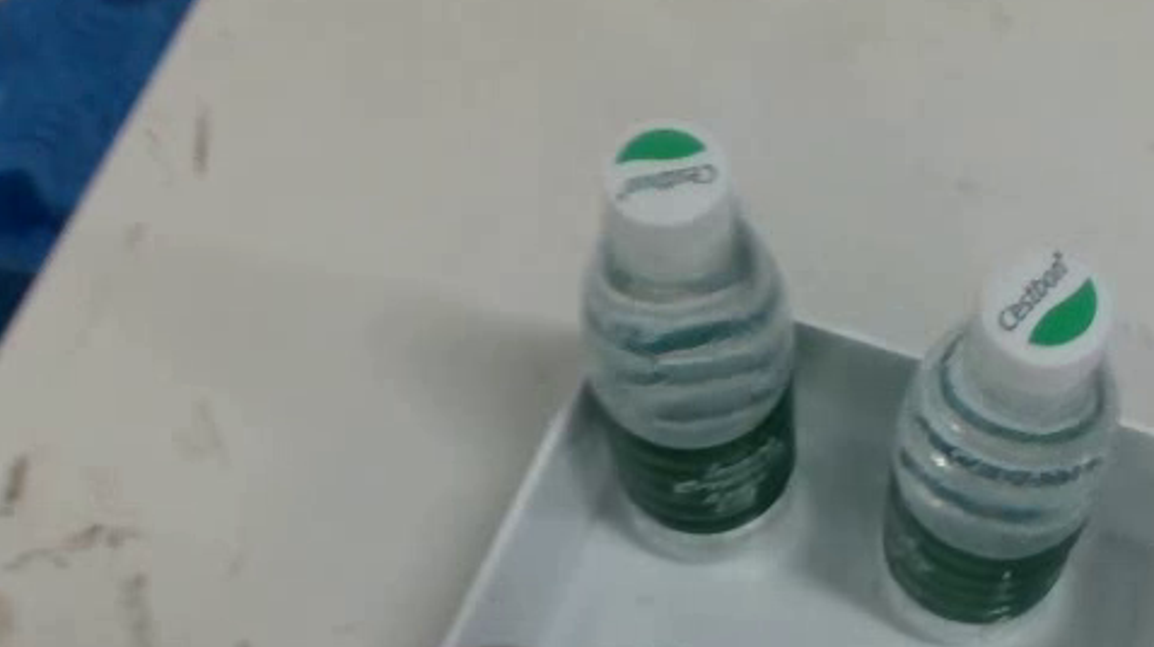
To push the bottle at column 1007, row 418 toward the white-and-green cap at column 669, row 213, which side of the bottle at column 1007, row 418 does my hand go on, right or left, from the camera's view?
Answer:
Right
Suppose the bottle at column 1007, row 418 is centered in the frame; which way should the camera turn to center the white-and-green cap at column 669, row 213 instead, right or left?
Answer:
Left
